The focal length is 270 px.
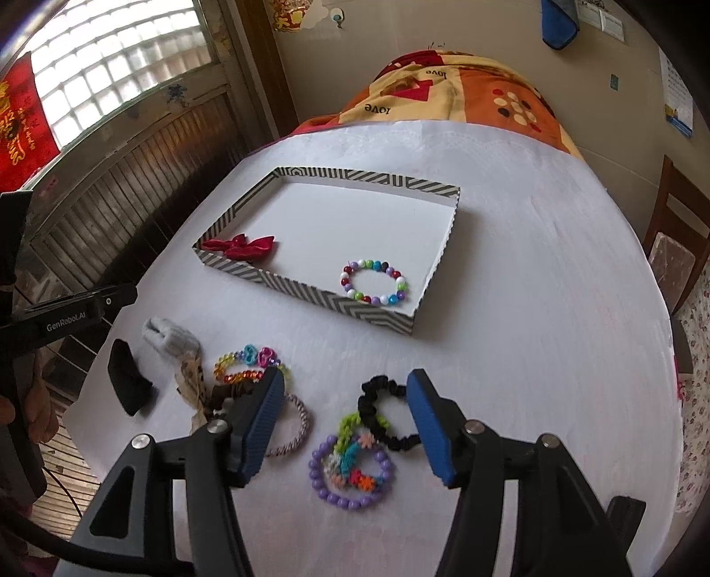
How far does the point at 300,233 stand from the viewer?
0.37 meters

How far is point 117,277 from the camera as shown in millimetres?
428

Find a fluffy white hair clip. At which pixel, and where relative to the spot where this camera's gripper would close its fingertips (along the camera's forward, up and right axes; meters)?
(169, 340), offset (0.117, -0.003, -0.186)

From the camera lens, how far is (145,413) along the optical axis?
24.8 cm

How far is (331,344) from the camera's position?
266 mm

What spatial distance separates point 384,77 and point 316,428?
2.524 feet

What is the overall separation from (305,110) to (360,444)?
3.167 feet

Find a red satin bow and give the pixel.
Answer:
[240, 247]

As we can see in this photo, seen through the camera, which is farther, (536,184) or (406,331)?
(536,184)

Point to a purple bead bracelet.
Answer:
[320, 484]

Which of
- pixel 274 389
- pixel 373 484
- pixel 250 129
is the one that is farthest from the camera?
pixel 250 129

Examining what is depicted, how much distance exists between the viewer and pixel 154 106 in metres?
0.36

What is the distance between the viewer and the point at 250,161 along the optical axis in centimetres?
54.4

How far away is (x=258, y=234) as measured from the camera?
390 mm

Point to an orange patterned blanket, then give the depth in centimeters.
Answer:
(466, 98), 42.2 centimeters

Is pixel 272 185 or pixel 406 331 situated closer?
pixel 406 331

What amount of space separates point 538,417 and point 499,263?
18.4cm

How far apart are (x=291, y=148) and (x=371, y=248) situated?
333mm

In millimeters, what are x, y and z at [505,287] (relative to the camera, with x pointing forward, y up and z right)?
(266, 17, 182)

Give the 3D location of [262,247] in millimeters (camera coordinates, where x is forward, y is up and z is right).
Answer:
(355, 76, -109)

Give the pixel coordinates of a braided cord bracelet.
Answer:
(297, 431)

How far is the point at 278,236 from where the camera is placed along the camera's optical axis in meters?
0.38

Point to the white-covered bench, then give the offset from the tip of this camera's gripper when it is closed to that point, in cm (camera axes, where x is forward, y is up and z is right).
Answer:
(533, 266), offset (14.5, 8.1, 23.4)
